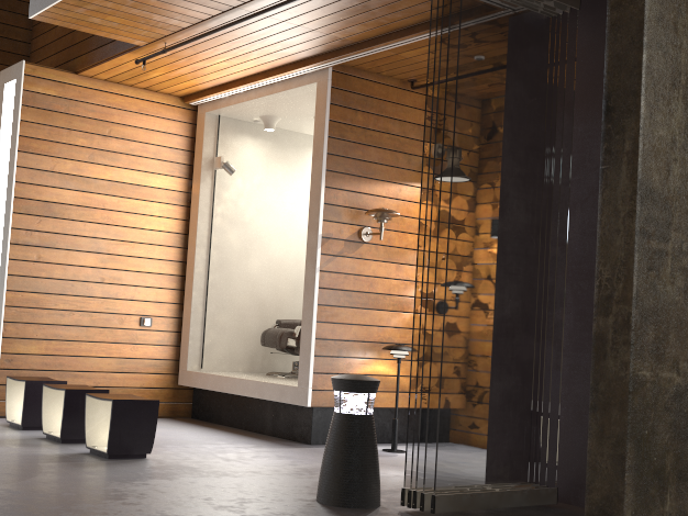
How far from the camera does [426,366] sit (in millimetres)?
5188

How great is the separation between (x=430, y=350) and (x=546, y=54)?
1.85 meters

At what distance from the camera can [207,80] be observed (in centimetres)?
857

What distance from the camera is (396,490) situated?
5849 millimetres

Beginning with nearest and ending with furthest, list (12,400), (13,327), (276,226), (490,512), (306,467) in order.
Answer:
(490,512) → (306,467) → (12,400) → (13,327) → (276,226)

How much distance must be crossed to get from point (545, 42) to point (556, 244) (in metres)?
1.15

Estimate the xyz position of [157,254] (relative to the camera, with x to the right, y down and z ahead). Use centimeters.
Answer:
(-175, -4, 904)

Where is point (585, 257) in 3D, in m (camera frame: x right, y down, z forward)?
(1.42, 0.00, 5.89)

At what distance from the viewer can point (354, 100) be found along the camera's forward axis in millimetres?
7928

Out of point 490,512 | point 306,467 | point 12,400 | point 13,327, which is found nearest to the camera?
point 490,512

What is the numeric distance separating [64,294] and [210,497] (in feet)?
12.8

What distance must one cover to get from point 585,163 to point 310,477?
2556 mm

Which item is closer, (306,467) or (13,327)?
(306,467)

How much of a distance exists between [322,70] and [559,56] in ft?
8.39

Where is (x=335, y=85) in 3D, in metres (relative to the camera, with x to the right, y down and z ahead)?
(-0.07, -1.38, 7.81)

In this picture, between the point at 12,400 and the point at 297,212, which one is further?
the point at 297,212

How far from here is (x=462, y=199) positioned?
17.0ft

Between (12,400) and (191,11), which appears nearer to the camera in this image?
(191,11)

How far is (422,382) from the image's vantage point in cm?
517

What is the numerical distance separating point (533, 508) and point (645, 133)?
2868 millimetres

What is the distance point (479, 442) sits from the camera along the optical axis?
5235 mm

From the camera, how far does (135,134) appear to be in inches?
351

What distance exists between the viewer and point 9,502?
4558mm
